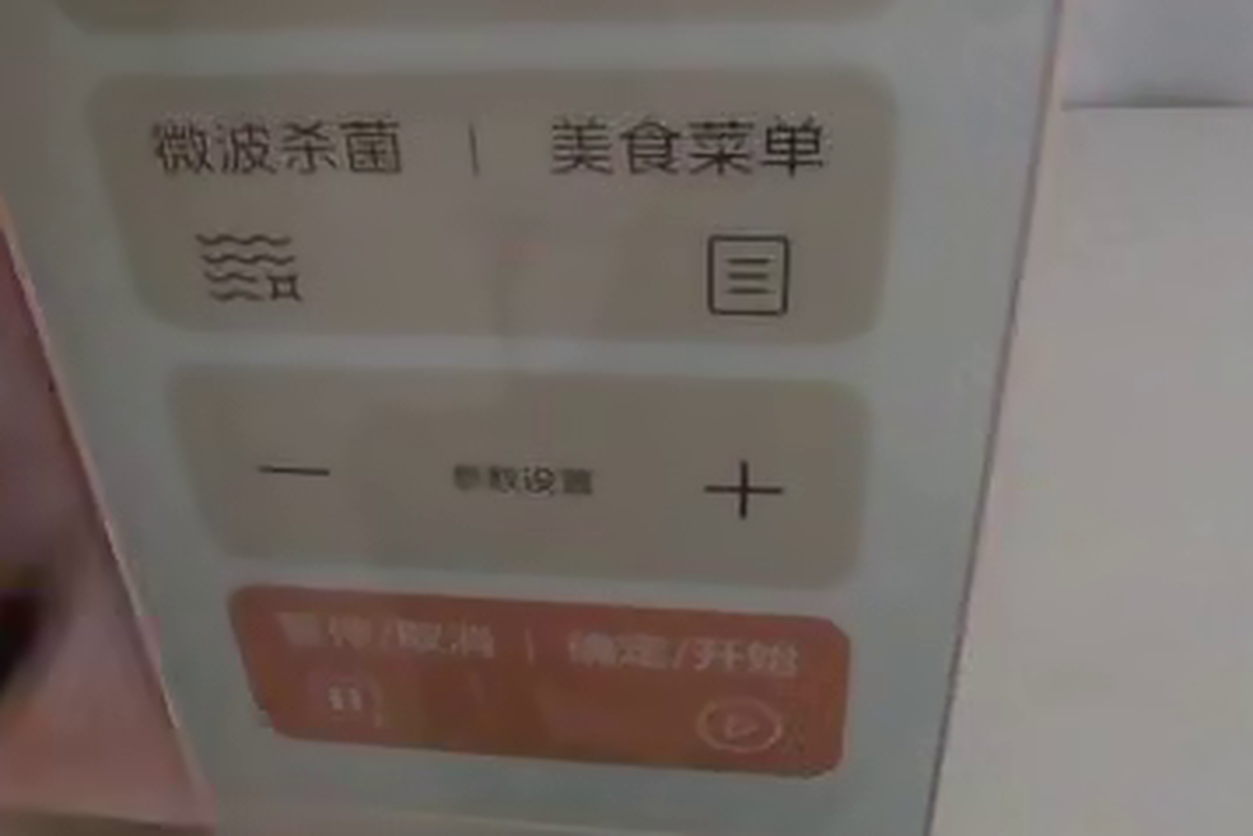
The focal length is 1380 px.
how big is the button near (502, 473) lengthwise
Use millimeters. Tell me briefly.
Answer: The estimate for the length of the button near (502, 473) is 59 millimetres.
